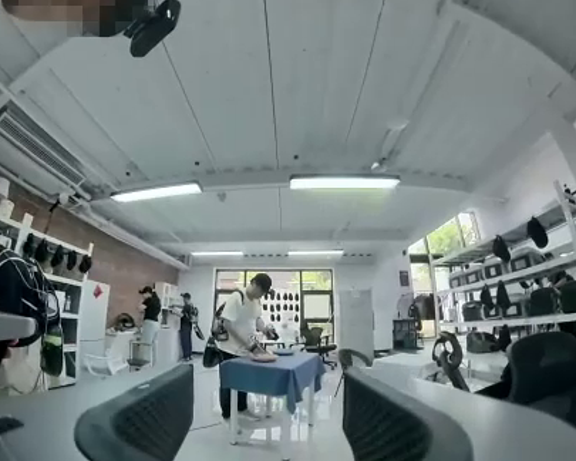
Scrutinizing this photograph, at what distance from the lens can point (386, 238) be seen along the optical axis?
14.426ft

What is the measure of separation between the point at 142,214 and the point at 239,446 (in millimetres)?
3948

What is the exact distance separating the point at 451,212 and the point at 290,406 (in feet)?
13.45

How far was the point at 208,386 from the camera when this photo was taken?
2.83 meters

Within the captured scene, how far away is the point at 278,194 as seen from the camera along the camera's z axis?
3.22 meters

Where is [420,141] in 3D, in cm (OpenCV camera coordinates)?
(146.2, -100.6, 217.1)

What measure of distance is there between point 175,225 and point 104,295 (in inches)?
78.04

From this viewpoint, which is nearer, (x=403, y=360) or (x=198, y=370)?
(x=403, y=360)

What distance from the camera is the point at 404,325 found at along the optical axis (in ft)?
17.47

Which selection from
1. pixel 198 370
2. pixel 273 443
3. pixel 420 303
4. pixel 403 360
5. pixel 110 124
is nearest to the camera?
pixel 273 443

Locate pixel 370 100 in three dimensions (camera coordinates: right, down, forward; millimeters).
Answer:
(745, -1171, 1773)

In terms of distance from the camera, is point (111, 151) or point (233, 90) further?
point (111, 151)

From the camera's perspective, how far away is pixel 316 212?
3.77 meters

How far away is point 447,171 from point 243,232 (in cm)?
373.7

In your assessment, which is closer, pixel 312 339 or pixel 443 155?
pixel 443 155

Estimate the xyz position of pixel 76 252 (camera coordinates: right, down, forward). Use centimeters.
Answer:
(-271.9, 19.6, 200.8)

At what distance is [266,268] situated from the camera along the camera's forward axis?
6.12 meters

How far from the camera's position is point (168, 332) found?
13.392 feet

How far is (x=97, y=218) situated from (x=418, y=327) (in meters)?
8.04

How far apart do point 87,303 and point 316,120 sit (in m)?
3.65

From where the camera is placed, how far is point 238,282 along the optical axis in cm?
594.2

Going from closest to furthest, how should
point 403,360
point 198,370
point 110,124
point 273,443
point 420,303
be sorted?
point 273,443 < point 110,124 < point 403,360 < point 198,370 < point 420,303

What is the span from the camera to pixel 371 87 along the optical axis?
1654 mm
